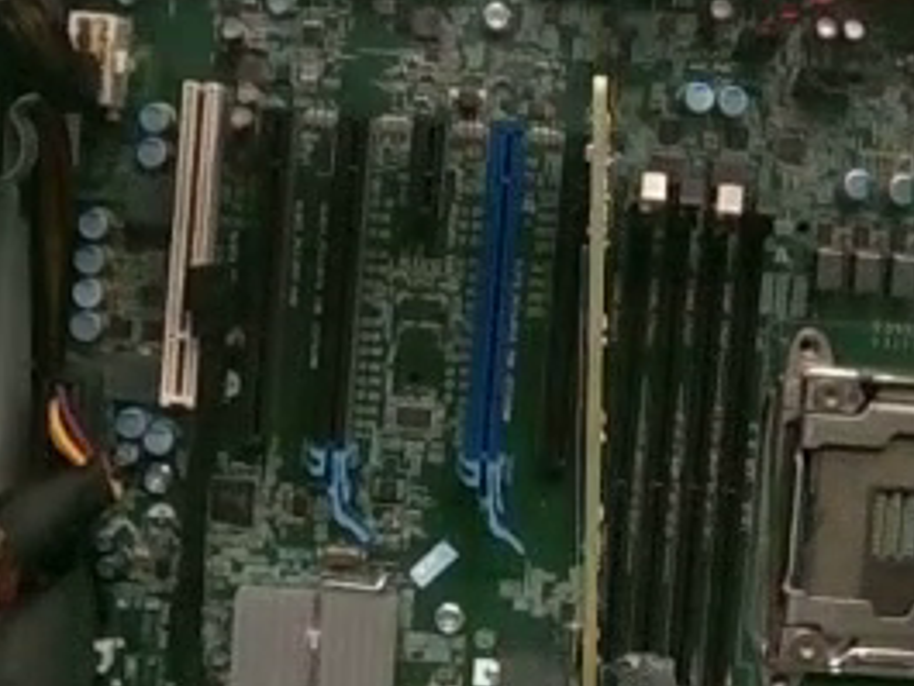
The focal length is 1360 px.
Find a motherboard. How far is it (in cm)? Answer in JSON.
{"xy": [705, 315], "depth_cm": 37.0}
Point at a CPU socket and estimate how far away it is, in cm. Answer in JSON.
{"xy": [895, 522], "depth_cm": 37.3}
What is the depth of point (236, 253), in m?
0.367
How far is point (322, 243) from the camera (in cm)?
36.9
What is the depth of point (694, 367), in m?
0.370
